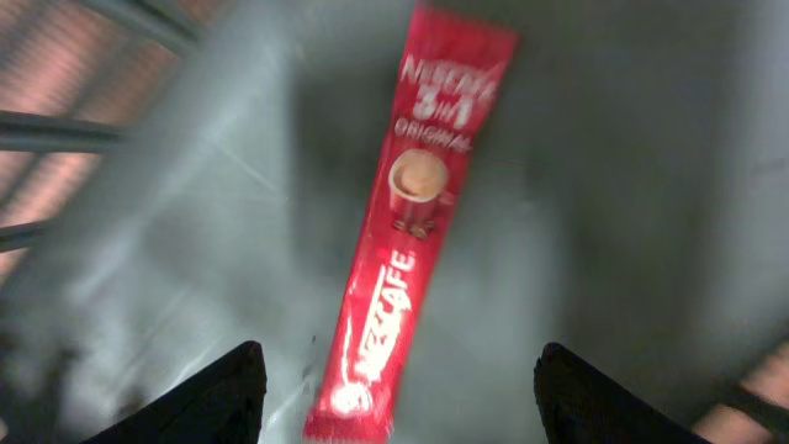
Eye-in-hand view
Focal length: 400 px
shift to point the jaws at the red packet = right: 2 centimeters / up: 7 centimeters
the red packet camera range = 13 centimeters
